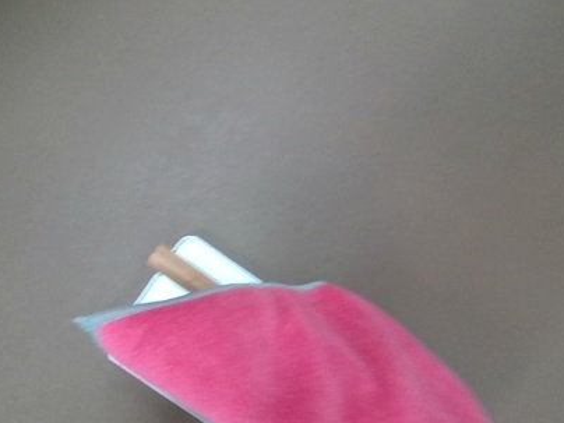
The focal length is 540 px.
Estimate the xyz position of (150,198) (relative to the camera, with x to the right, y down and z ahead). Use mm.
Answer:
(-95, -9, 388)

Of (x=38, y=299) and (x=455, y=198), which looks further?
(x=455, y=198)

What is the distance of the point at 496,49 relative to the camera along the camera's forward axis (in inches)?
17.54

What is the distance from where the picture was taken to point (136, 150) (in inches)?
15.38

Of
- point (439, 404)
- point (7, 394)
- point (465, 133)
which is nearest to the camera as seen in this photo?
point (439, 404)

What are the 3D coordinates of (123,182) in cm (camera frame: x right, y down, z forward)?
(-11.4, -2.1, 38.7)

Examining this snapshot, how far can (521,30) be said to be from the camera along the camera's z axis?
0.451 meters

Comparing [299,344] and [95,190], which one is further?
[95,190]

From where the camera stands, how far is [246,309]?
0.884 feet

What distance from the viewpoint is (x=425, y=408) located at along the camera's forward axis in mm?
298

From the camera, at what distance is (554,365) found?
42.6 centimetres

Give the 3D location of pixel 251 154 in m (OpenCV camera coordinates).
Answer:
(-0.022, -0.042, 0.404)

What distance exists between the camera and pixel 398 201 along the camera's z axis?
419 mm

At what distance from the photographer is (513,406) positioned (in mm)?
416

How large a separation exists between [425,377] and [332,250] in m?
0.118

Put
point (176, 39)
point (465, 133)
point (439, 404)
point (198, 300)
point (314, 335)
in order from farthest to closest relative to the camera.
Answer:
point (465, 133), point (176, 39), point (439, 404), point (314, 335), point (198, 300)

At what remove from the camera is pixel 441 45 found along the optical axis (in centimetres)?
43.8

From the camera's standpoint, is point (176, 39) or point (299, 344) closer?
point (299, 344)

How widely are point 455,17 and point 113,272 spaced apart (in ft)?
1.081

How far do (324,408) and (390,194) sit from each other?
0.653 ft

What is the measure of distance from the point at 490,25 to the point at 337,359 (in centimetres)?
31.0

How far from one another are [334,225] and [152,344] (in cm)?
19.9

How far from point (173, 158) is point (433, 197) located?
0.200 m
